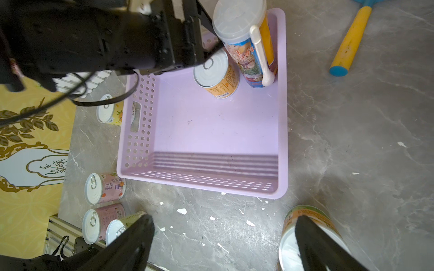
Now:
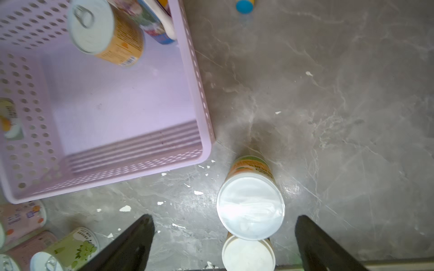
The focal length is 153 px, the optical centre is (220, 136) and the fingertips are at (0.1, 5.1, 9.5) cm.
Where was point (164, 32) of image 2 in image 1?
[260, 80]
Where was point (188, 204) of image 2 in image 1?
[237, 230]
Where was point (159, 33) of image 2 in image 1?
[255, 80]
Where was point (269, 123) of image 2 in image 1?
[342, 181]
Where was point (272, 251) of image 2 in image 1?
out of view
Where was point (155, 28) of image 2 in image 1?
[256, 77]
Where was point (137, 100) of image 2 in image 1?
[220, 125]
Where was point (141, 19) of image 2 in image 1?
[250, 71]
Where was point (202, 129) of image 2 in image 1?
[282, 169]
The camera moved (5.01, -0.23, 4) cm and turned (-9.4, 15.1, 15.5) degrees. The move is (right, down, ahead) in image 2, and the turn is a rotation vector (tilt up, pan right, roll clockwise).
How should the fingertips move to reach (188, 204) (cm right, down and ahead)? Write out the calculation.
Same point in image 1: (237, 230)
Lens distortion: small
Corrected for the turn = (237, 230) rotated by (9.4, -15.1, -15.5) degrees = (216, 196)
Disparity in x = 216 - 188 = 28 px
Pixels from centre = 216 - 220 = -4 px
Depth = (focal length * move right - pixels from centre * move ahead) / disparity = (153 * 5.01 - (-4) * 4) / 28 = (766.53 - (-16)) / 28 = 782.53 / 28 = 27.9 cm
Right of the camera ~ -6.0 cm
Down from the camera ~ 11.8 cm
From the fingertips = (right, down, depth) - fingertips = (-6.0, 11.8, 27.9) - (0.1, 5.1, 9.5) = (-6.1, 6.7, 18.4) cm
Between the fingers? no
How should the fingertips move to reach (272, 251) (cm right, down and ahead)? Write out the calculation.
Same point in image 1: out of view, so can't triangulate
Estimated depth ~ 18.9 cm
Right of the camera ~ 6.4 cm
Down from the camera ~ 13.3 cm
From the fingertips = (right, down, depth) - fingertips = (6.4, 13.3, 18.9) - (0.1, 5.1, 9.5) = (6.3, 8.2, 9.4) cm
Between the fingers? no
